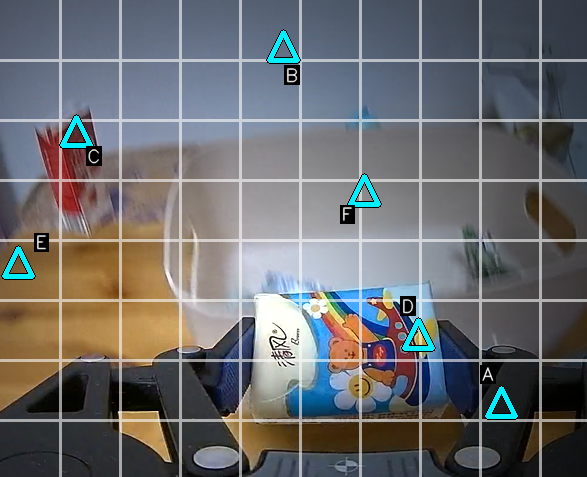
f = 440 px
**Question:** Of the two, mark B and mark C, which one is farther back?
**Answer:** Mark B.

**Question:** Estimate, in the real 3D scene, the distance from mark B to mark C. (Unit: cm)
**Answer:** 31.1 cm.

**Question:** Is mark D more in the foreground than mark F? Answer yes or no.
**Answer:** Yes.

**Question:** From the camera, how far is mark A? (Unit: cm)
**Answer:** 7.4 cm.

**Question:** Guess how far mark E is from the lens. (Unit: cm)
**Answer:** 42.6 cm.

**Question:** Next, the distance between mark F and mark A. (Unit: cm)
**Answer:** 32.8 cm.

